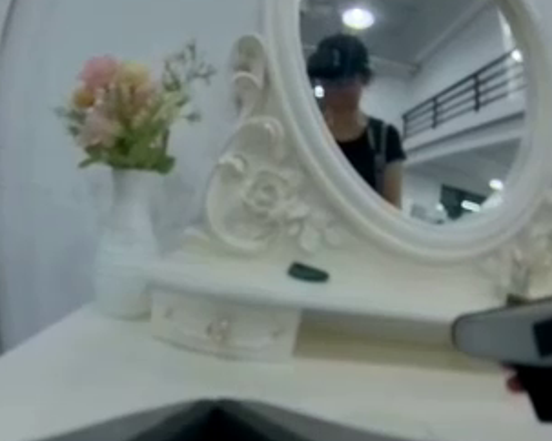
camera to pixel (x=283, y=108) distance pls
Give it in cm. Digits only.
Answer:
37.0
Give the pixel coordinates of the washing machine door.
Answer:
Not found.
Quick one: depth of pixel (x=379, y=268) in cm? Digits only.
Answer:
40.4
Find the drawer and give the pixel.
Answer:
(x=219, y=328)
